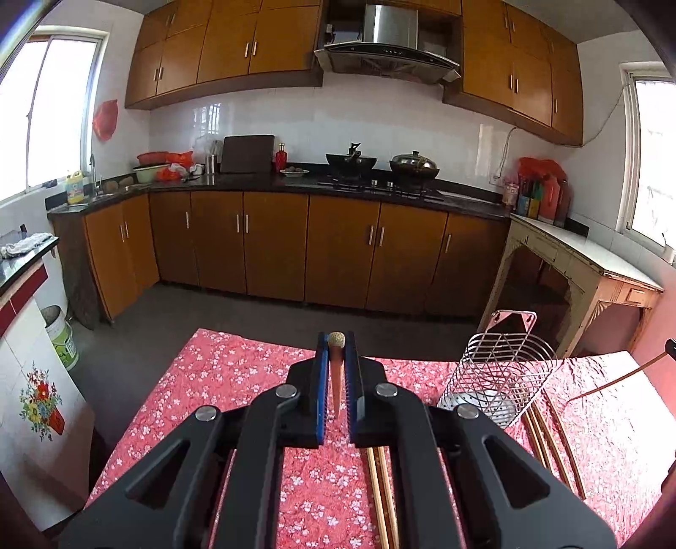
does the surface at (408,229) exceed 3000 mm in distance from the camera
Nope.

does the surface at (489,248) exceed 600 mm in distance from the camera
Yep.

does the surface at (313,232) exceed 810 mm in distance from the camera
Yep.

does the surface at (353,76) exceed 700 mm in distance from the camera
Yep.

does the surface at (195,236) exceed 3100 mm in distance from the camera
Nope.

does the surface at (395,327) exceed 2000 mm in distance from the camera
Nope.

